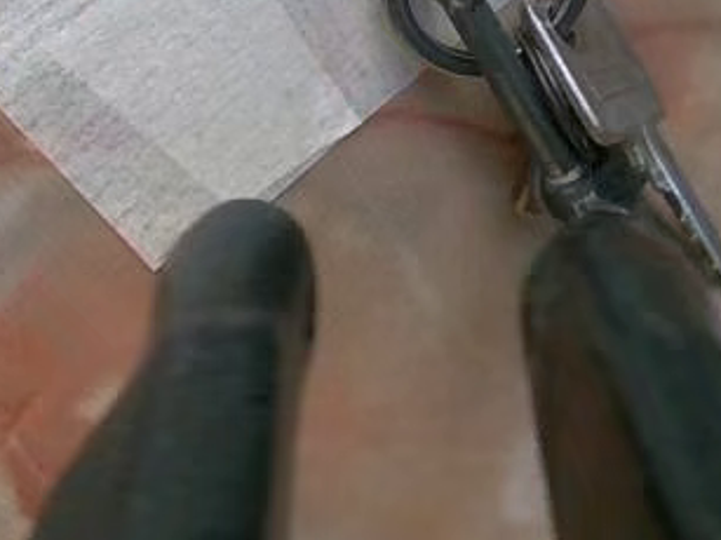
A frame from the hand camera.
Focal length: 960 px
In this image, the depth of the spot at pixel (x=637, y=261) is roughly 8.9 centimeters.
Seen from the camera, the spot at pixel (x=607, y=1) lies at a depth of 14.3 centimeters.
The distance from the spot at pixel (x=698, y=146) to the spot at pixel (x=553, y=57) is 4.5 centimeters.
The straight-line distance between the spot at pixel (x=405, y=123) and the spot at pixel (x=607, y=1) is 3.7 centimeters.
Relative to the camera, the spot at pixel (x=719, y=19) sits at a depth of 15.3 centimeters.
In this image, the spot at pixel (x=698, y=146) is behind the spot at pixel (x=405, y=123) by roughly 2.3 centimeters.
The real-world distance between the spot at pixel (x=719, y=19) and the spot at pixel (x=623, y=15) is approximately 1.9 centimeters.
